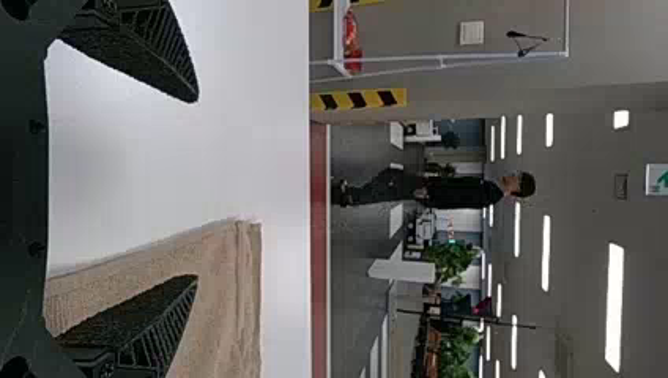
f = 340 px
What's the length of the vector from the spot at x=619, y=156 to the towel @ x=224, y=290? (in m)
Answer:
4.24 meters
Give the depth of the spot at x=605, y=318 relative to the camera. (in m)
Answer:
3.63 meters
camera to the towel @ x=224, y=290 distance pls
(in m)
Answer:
0.36 meters
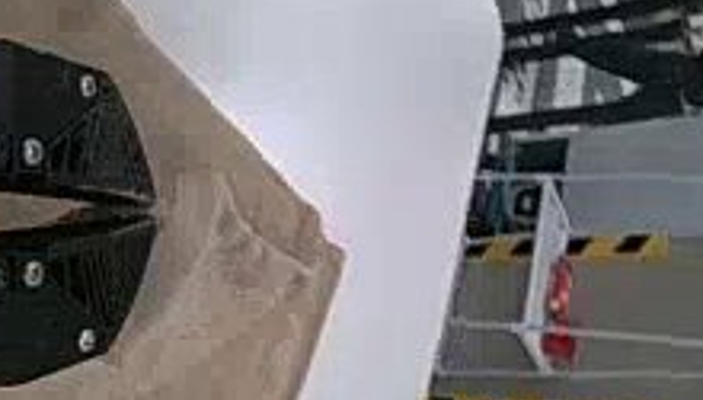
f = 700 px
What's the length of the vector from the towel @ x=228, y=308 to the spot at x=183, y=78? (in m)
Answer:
0.12 meters
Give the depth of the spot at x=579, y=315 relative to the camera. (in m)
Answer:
2.26 meters
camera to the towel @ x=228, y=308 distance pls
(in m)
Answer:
0.37 meters
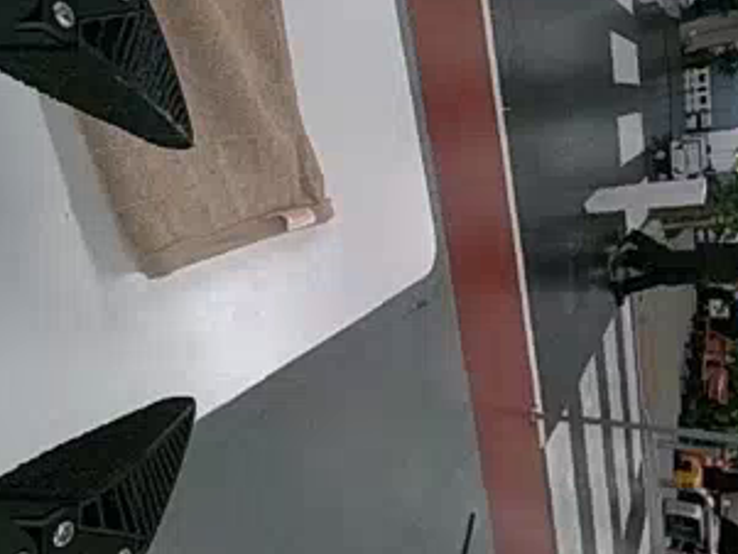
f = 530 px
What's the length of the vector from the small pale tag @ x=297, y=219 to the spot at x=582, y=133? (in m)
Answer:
4.66 meters
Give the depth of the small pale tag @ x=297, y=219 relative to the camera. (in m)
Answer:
0.39 meters
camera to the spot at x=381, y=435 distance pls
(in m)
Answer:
1.93 meters
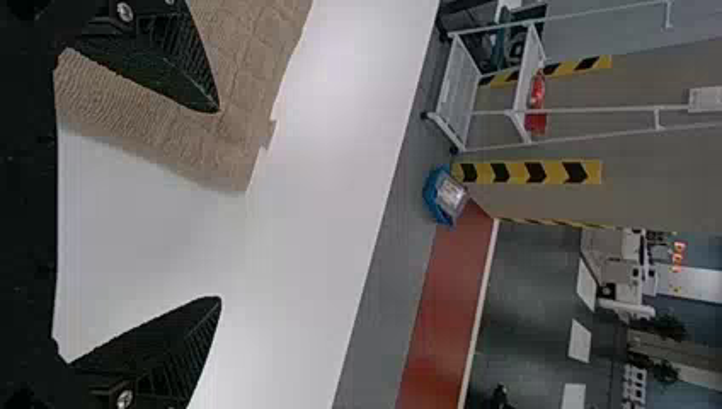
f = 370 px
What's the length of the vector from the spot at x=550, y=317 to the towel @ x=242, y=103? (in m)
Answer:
5.01 meters
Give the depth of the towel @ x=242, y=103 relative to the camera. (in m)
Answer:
0.29 meters
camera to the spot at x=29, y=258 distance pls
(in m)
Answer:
0.10 meters
